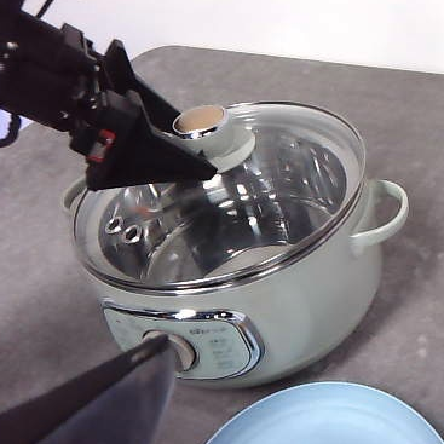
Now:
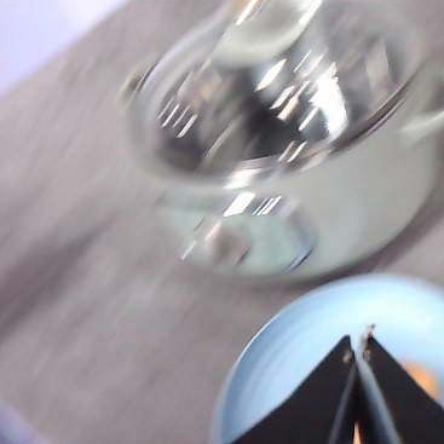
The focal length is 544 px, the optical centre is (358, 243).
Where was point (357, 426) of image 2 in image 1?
on the gripper
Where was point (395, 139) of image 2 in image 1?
[343, 245]
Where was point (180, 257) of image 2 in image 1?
hidden
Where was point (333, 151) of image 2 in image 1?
[281, 263]
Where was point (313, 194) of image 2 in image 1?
[265, 300]
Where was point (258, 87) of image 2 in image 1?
[205, 194]
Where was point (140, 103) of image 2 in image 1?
[86, 211]
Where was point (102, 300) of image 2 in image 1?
hidden
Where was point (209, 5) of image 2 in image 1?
hidden
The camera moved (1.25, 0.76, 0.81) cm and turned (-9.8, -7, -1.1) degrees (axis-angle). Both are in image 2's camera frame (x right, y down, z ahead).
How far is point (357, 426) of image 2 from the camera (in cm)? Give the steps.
In image 1: it moves with the camera, so can't triangulate
Depth ≈ 12.3 cm
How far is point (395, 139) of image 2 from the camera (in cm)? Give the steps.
In image 1: (343, 245)
Lens distortion: small
Corrected for the turn = (343, 245) rotated by (9.8, 7, 1.1) degrees = (411, 151)
Disparity in x = 411 - 395 = 16 px
Pixels from centre = 411 - 358 = 53 px
Depth = (focal length · move right - pixels from centre · move ahead) / disparity = (544 · 1.25 - 53 · 0.81) / 16 = (680 - 42.93) / 16 = 637.07 / 16 = 39.8 cm
